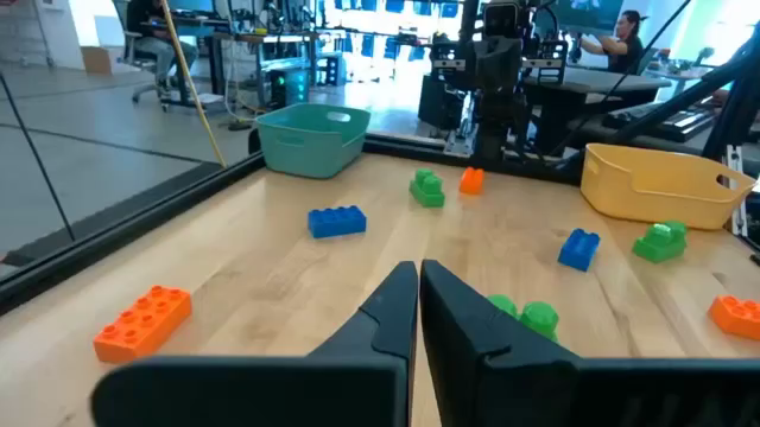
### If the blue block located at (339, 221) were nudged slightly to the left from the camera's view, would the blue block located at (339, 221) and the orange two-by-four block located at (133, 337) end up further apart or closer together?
Closer together

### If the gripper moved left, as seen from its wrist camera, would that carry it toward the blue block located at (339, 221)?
Yes

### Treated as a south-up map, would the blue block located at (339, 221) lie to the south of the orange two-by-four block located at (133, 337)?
Yes

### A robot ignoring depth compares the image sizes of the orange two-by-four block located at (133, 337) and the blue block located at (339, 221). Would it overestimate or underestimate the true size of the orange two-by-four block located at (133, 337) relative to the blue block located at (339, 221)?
Overestimate

